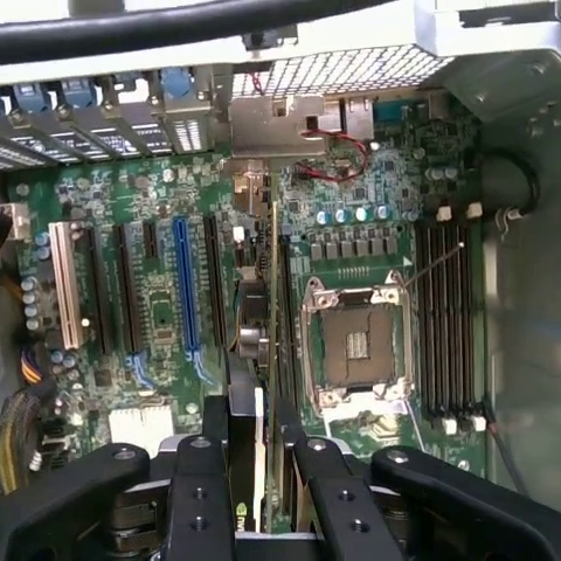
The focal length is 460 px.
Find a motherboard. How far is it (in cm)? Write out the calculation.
Location: (147, 263)
Edges: (23, 299), (482, 286)
Size in the image = sqrt((482 - 23)^2 + (299 - 286)^2) = 459 px
Actual size ≈ 31.9 cm
Distance from the camera = focal length * actual size / size in the image = 460 * 31.9 / 459 = 32.0 cm
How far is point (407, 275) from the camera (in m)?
0.319
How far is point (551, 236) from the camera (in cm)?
25.6
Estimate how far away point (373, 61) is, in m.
0.206
